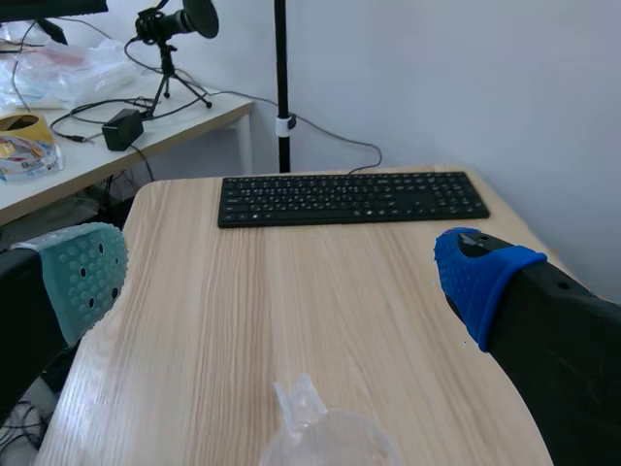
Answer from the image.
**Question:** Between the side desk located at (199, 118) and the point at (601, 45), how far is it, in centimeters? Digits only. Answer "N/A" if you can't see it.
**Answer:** 73.1

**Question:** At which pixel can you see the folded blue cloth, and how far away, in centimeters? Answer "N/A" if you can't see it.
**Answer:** N/A

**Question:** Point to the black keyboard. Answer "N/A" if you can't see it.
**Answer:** (349, 197)

